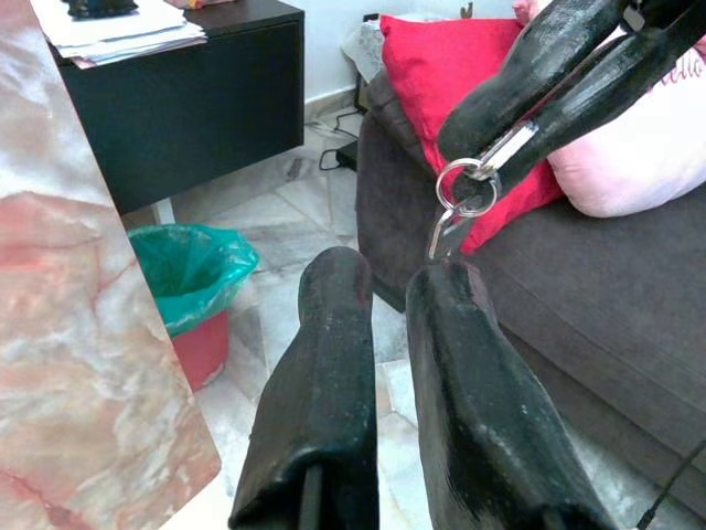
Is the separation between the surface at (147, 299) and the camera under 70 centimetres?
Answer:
yes
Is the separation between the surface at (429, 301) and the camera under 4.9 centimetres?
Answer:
no
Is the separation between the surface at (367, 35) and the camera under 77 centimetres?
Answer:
no
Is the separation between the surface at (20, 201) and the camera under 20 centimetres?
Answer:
no
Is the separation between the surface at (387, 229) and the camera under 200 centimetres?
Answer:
yes
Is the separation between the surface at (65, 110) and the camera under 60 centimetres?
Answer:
yes
